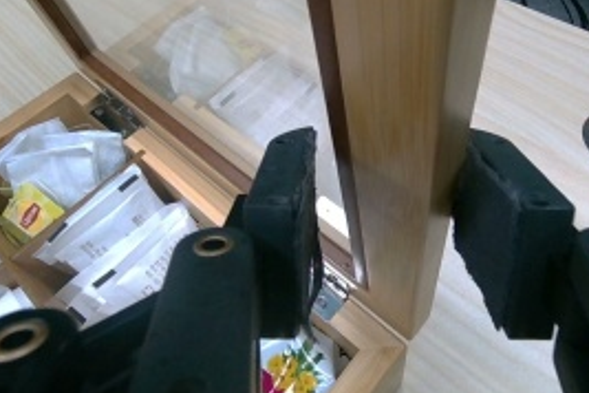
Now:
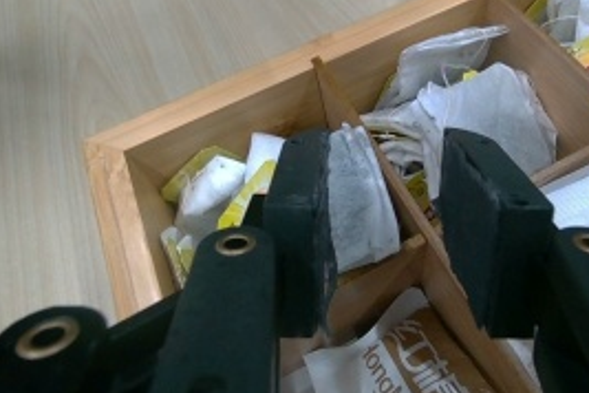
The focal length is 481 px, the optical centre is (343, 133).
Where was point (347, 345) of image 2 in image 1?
out of view
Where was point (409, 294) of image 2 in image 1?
out of view
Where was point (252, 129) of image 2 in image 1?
out of view
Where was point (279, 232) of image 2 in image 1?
on the gripper
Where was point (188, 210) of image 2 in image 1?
out of view
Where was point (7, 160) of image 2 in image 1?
out of view
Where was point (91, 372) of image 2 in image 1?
on the gripper
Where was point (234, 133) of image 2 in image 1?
out of view
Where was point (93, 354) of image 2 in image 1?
on the gripper
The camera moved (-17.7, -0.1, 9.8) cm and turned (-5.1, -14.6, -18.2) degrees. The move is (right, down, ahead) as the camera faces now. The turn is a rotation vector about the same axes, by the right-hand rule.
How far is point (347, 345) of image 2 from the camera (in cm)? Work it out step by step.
Same point in image 1: out of view, so can't triangulate
Depth ≈ 14.8 cm
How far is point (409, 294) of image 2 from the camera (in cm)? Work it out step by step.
Same point in image 1: out of view, so can't triangulate
Depth ≈ 15.0 cm
